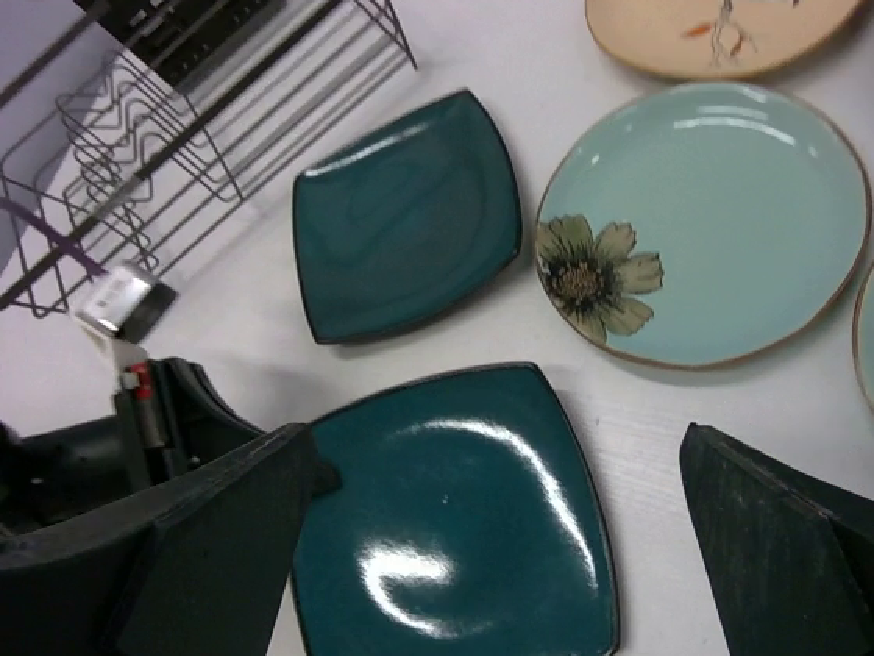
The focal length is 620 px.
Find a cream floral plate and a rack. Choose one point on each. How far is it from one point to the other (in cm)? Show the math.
Cream floral plate: at (698, 28), depth ≈ 43.4 cm
Rack: at (164, 158), depth ≈ 44.7 cm
Gap in the image plane ≈ 39.7 cm
Depth gap = 44.7 - 43.4 = 1.3 cm
Total distance = sqrt(gap in the image plane^2 + depth gap^2) = sqrt(39.7^2 + 1.3^2) = 39.7 cm
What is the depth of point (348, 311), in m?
0.45
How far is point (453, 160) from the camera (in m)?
0.46
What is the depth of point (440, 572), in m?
0.35
